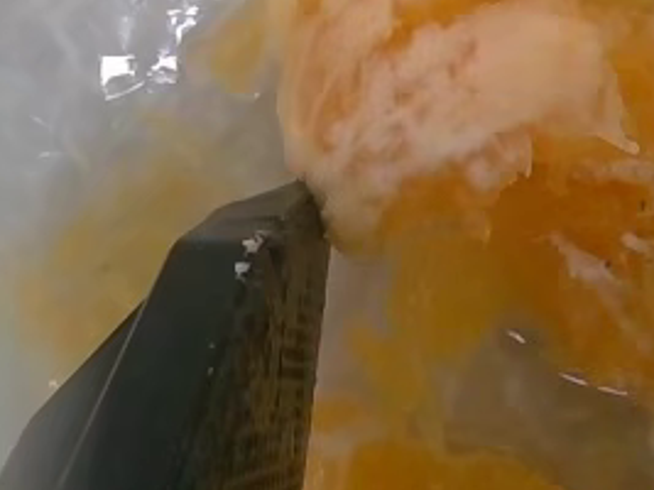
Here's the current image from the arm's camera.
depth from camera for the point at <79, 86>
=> around 0.115 metres
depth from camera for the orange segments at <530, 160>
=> around 0.082 metres
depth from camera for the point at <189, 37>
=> around 0.110 metres
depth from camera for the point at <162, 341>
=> around 0.072 metres
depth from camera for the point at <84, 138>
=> around 0.115 metres
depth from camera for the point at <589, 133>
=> around 0.081 metres
